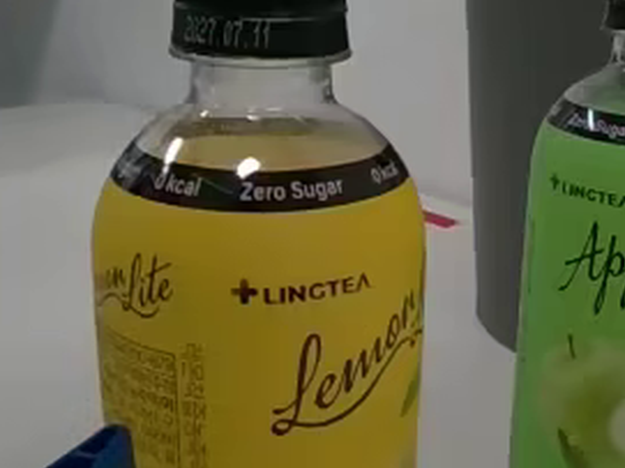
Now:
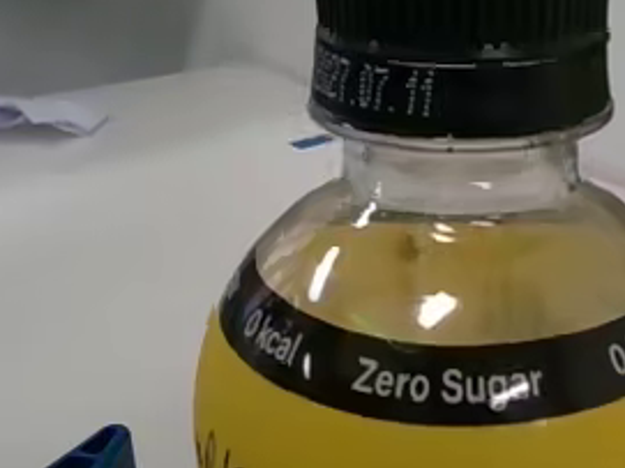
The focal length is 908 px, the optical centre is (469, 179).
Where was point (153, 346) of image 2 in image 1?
[18, 327]
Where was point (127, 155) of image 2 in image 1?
out of view
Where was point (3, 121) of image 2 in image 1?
out of view
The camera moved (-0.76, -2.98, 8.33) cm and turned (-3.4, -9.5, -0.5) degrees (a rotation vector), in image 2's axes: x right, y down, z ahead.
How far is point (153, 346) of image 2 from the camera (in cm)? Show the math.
Match in image 1: (18, 327)
Lens distortion: small
With the camera's turn undone = (18, 327) rotated by (3.4, 9.5, 0.5) degrees = (195, 261)
Parallax in y = 261 − 346 = -85 px
Pixels from centre = 261 − 179 = 82 px
Depth = (focal length × move down − pixels from centre × move ahead) ÷ parallax = (908 × (-2.98) − 82 × 8.33) ÷ (-85) = (-2705.84 − 683.06) ÷ (-85) = -3388.9 ÷ (-85) = 39.9 cm
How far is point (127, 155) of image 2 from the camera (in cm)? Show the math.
Match in image 1: out of view, so can't triangulate
Depth by eye ≈ 64.6 cm
